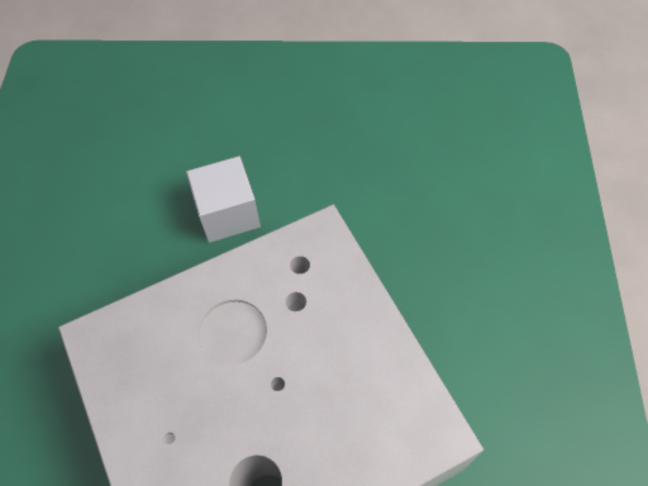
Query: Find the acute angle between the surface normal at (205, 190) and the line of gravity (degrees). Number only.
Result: 0
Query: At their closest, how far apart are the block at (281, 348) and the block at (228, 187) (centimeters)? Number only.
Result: 4
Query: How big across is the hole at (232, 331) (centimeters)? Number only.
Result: 3
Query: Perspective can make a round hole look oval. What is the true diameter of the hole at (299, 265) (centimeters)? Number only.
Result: 1
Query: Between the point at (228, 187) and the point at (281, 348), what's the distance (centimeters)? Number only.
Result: 11
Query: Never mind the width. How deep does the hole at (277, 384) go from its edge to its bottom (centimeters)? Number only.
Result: 1
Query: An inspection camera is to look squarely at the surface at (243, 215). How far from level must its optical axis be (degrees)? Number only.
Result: 0
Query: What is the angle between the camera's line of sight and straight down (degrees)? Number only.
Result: 29
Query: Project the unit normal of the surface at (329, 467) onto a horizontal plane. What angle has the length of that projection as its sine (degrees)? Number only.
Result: 0
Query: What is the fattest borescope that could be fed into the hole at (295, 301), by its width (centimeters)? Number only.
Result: 1
